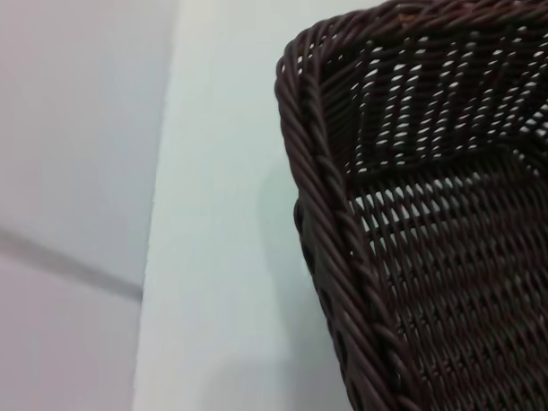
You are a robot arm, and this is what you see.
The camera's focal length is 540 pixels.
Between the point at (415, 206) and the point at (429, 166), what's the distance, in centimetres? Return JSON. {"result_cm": 3.6}
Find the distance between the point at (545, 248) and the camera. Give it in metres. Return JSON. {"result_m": 0.389}
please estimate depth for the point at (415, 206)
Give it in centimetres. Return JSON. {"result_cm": 39.5}
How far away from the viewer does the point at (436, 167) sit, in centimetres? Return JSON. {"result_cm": 41.0}
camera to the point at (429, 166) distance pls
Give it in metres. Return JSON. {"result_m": 0.409}
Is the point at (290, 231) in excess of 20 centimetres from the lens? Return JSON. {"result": true}
